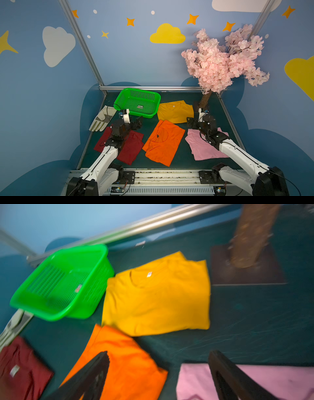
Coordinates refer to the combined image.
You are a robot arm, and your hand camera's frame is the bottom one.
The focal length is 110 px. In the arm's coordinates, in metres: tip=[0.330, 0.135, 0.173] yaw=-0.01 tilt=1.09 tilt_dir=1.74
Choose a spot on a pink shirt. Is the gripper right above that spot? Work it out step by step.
Pink shirt: at (195, 380)
Where the gripper would land: (181, 372)
Gap right in the picture ≈ 0.024 m
Gap up in the picture ≈ -0.012 m
Picture right, in the arm's axes = (cos(yaw), sin(yaw)) = (cos(-0.01), sin(-0.01)) = (1.000, -0.010)
Picture up, in the arm's axes = (-sin(yaw), cos(yaw)) = (0.010, 1.000)
Move = gap right × picture right + gap up × picture up = 0.024 × (1.000, -0.010) + (-0.012) × (0.010, 1.000) = (0.024, -0.012) m
Target = tip + move = (0.330, 0.135) + (0.024, -0.012) = (0.354, 0.123) m
Length of the move = √(0.024² + (-0.012)²) = 0.027 m
Lined up (within 0.02 m)? 0.027 ≥ 0.02, so no
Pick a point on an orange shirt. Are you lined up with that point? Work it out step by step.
Orange shirt: at (122, 356)
Where the gripper would land: (181, 372)
Gap right in the picture ≈ -0.131 m
Gap up in the picture ≈ 0.029 m
Picture right, in the arm's axes = (cos(yaw), sin(yaw)) = (cos(-0.01), sin(-0.01)) = (1.000, -0.010)
Picture up, in the arm's axes = (-sin(yaw), cos(yaw)) = (0.010, 1.000)
Move = gap right × picture right + gap up × picture up = -0.131 × (1.000, -0.010) + 0.029 × (0.010, 1.000) = (-0.131, 0.030) m
Target = tip + move = (0.330, 0.135) + (-0.131, 0.030) = (0.199, 0.165) m
Length of the move = √((-0.131)² + 0.030²) = 0.134 m
Lined up (within 0.02 m)? 0.134 ≥ 0.02, so no
